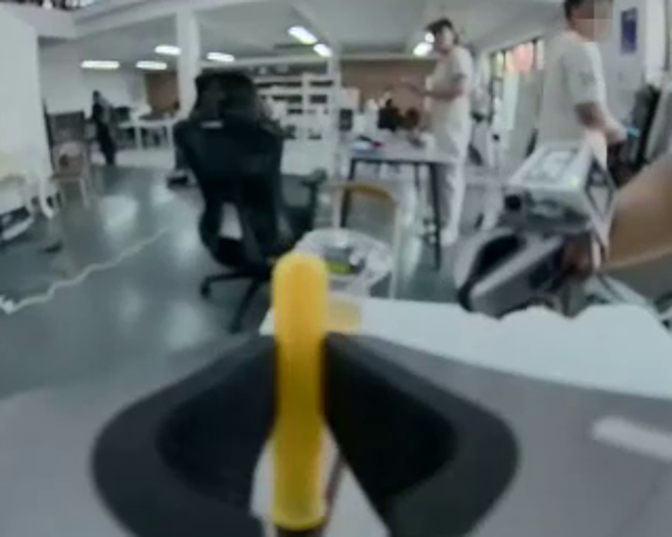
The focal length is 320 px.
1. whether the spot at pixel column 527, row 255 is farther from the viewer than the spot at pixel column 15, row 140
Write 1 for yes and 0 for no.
0
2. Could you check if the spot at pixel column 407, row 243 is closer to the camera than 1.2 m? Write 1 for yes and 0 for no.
0
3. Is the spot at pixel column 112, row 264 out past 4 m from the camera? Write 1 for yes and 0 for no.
0
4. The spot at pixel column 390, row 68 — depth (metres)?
About 6.38 m
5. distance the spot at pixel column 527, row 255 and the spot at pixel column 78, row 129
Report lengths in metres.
About 7.38 m
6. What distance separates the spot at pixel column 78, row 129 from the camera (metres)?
About 4.71 m
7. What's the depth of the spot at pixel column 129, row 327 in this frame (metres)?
About 1.47 m
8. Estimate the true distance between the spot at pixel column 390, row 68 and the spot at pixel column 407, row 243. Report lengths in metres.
About 6.00 m
